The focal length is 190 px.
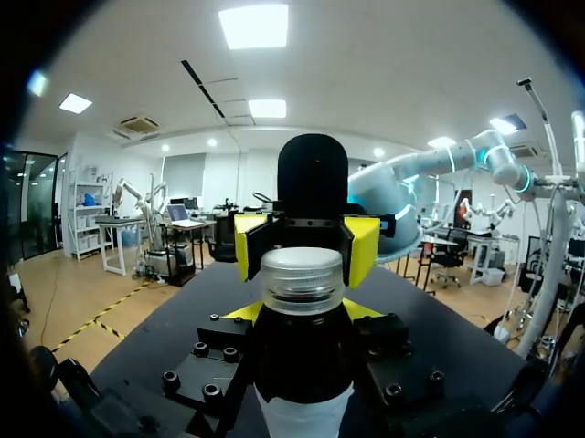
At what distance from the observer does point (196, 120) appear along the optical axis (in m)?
2.49

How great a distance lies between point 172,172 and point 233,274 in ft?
15.24

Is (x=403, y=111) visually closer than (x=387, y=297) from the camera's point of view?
No

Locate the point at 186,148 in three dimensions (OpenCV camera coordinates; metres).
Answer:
(-2.436, -1.687, 3.465)

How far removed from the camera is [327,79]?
168.4 cm

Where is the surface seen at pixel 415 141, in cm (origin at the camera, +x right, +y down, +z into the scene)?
(228.8, -165.2, 305.6)

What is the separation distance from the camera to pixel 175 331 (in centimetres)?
25.8

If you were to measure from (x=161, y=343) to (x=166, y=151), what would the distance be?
4.63 meters

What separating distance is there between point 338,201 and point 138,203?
267.0 cm

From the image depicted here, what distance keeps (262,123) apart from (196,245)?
2.45 m

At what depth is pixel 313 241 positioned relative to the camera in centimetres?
18.6

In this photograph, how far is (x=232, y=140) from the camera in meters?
3.35

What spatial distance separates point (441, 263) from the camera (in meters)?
2.61

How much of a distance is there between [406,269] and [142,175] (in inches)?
236.72

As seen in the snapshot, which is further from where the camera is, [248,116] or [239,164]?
[239,164]

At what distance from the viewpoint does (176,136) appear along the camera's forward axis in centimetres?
275.7

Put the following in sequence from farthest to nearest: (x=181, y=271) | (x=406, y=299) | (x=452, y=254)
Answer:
1. (x=452, y=254)
2. (x=181, y=271)
3. (x=406, y=299)

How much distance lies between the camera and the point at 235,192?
399.3cm

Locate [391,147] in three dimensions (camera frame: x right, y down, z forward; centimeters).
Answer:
(187.9, -159.3, 338.8)

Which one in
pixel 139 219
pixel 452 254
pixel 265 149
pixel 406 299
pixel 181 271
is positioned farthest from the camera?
pixel 265 149

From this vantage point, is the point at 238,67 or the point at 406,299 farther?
the point at 238,67

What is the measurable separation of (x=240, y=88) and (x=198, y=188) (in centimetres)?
279.9

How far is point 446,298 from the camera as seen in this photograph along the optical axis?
6.769 ft
